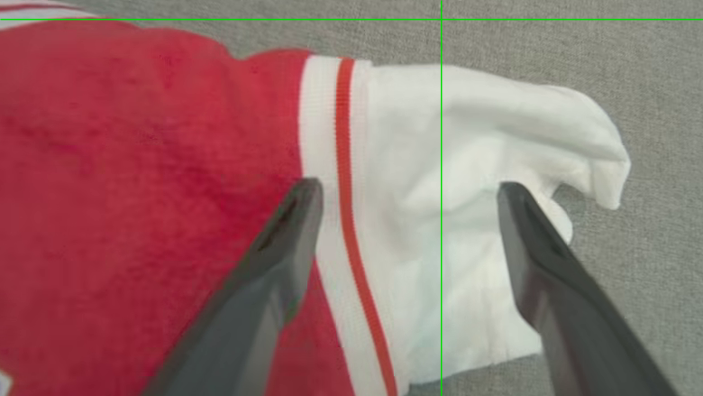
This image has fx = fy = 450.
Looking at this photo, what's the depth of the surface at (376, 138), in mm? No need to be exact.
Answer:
roughly 144 millimetres
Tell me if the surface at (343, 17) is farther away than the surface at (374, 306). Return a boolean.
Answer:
true
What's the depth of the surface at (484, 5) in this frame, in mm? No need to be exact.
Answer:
roughly 188 millimetres
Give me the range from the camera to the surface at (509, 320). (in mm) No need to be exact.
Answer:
roughly 152 millimetres
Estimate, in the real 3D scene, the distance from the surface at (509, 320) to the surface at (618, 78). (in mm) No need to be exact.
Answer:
roughly 127 millimetres
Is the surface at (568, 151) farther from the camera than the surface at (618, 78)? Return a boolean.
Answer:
false
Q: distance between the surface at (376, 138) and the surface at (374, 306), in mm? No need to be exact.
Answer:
roughly 53 millimetres
